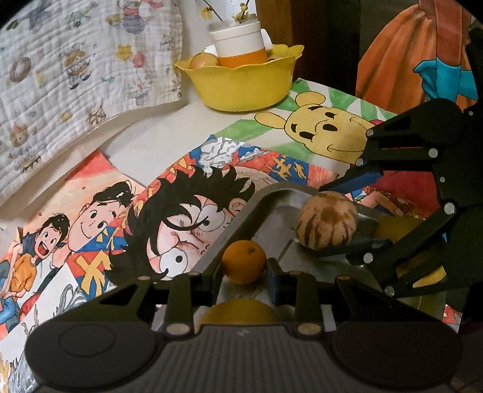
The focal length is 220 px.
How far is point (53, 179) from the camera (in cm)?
24.6
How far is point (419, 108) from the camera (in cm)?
11.6
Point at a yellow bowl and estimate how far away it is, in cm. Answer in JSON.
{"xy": [247, 88], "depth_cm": 29.8}
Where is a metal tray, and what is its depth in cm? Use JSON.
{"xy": [267, 220], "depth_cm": 21.2}
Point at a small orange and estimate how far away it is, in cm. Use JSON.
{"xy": [244, 259], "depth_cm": 15.9}
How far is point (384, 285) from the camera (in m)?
0.114
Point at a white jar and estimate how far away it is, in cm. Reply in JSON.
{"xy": [238, 43], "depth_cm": 26.9}
